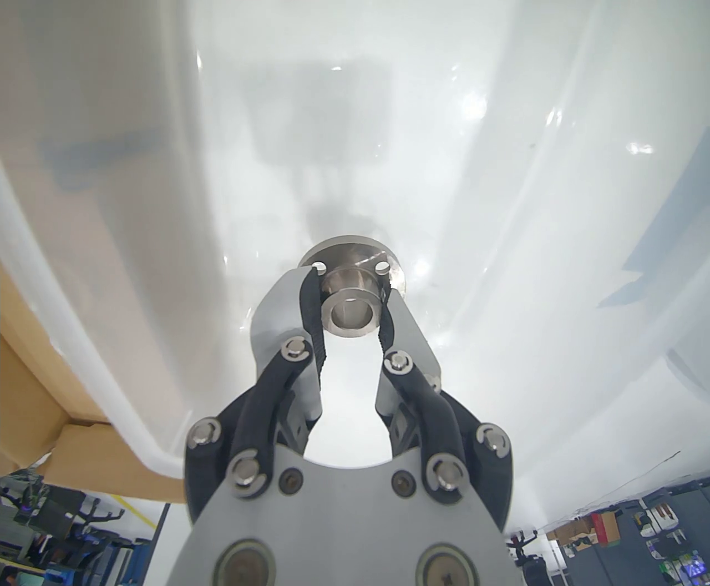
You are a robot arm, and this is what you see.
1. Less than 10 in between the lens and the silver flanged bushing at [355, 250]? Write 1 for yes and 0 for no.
1
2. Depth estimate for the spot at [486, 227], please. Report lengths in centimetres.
15.9 cm
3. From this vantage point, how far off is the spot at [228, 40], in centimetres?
10.5 cm
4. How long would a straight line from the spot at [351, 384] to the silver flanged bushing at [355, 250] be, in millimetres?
158 mm
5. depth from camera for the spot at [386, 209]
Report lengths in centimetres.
15.1 cm
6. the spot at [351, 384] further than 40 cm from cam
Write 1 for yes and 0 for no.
0
